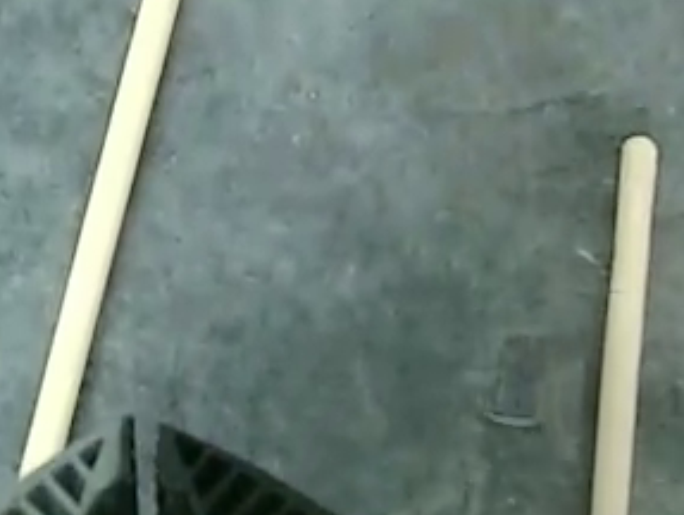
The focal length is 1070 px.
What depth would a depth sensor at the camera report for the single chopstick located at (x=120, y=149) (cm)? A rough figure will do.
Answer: 16
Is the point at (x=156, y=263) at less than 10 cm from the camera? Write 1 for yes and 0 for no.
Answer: 0
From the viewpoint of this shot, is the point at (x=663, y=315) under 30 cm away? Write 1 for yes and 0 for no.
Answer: 1
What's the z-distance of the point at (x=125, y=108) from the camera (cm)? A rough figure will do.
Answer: 16
